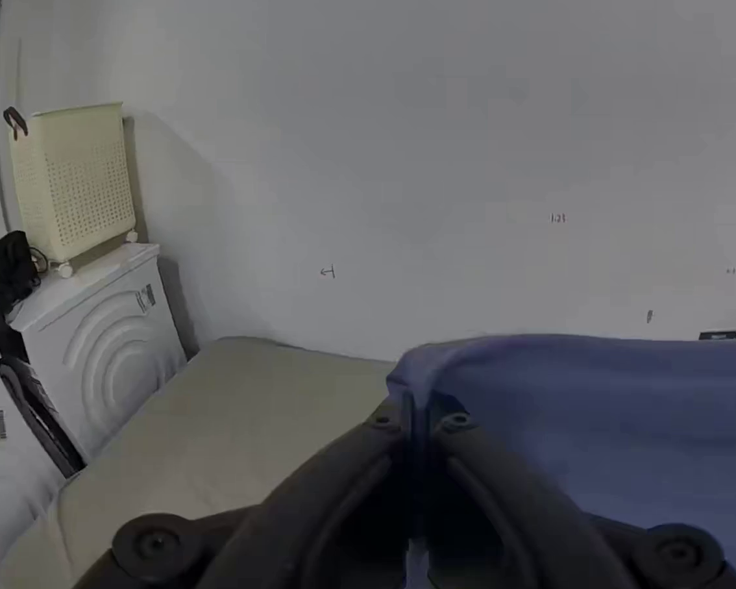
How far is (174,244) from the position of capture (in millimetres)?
1244

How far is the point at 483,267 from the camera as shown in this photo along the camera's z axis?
0.95 meters

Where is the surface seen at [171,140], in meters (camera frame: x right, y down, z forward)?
(-0.678, -0.485, 1.065)

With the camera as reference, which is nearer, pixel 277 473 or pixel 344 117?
pixel 277 473

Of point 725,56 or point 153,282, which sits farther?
point 153,282

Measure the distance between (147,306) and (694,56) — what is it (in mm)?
1757

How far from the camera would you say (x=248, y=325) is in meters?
1.29

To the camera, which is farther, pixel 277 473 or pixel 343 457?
pixel 277 473

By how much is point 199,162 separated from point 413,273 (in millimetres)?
767

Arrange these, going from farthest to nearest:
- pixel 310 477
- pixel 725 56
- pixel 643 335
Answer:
pixel 643 335 → pixel 725 56 → pixel 310 477

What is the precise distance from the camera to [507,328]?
3.309ft

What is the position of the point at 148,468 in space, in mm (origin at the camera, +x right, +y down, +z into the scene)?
(-539, 430, 746)

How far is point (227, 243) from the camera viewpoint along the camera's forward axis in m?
1.17

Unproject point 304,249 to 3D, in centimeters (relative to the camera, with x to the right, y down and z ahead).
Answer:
(-19.0, -13.0, 108.7)

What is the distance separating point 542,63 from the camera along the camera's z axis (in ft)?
2.23

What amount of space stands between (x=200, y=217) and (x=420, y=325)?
31.63 inches

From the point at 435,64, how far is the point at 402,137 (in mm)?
202

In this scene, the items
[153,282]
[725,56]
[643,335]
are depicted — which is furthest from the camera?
[153,282]

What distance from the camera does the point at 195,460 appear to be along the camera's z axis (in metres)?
0.78

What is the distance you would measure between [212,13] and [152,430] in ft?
3.90

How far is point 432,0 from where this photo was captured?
68.4cm

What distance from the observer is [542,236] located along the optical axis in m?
0.87

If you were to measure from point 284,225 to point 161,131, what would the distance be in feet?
1.89
